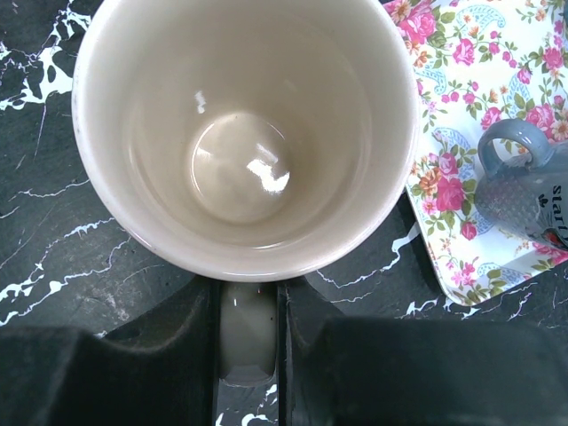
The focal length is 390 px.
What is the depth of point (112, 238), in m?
0.23
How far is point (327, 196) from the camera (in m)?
0.13
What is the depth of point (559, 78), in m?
0.29
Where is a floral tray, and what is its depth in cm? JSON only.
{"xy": [504, 67], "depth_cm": 28.2}
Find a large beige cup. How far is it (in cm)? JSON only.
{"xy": [246, 104], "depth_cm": 14.7}
